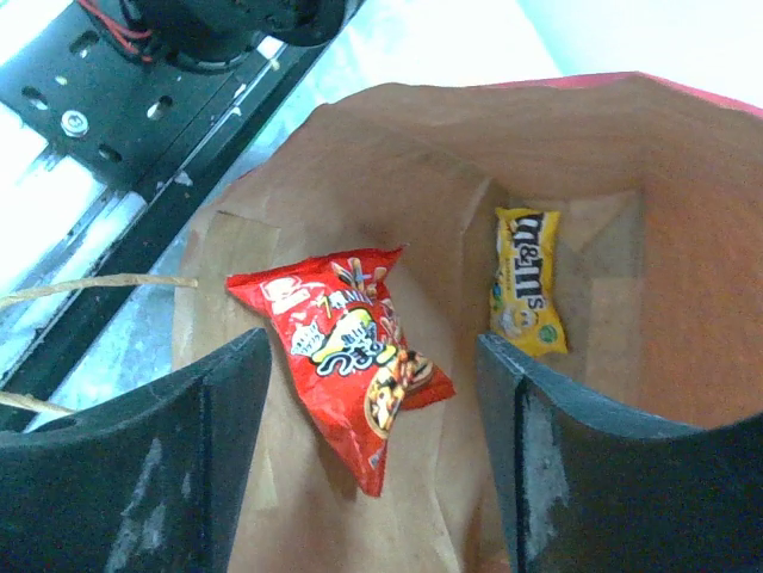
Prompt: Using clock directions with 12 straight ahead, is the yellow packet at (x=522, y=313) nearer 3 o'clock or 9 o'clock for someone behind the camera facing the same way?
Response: 3 o'clock

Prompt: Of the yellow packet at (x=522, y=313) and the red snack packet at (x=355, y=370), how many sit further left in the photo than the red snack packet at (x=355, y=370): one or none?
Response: none

